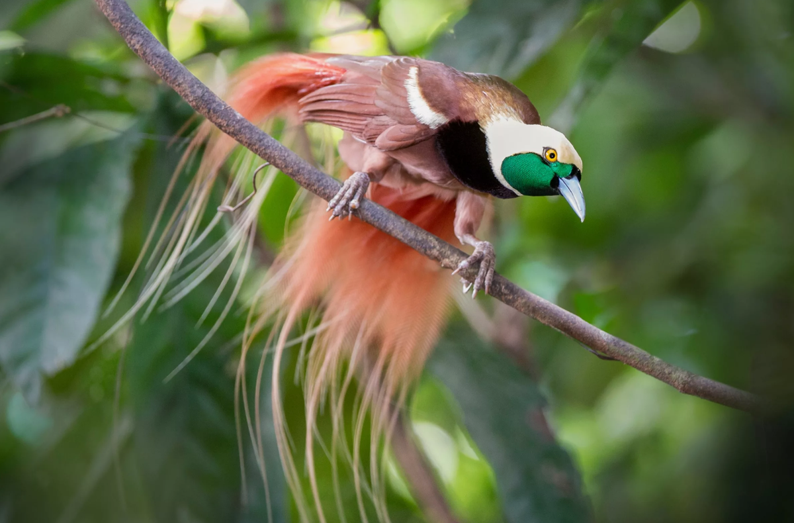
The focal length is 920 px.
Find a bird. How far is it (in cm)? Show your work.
Position in the image: (408, 174)
Edges: (303, 518), (433, 63)
Span in the image = sqrt((433 - 303)**2 + (518 - 63)**2) = 473 px
Actual span ~ 26.0 cm
Distance = focal length * actual span / span in the image = 920 * 26.0 / 473 = 50.6 cm
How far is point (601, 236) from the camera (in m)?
0.685
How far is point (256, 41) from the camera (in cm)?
64.8
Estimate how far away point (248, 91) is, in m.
0.503
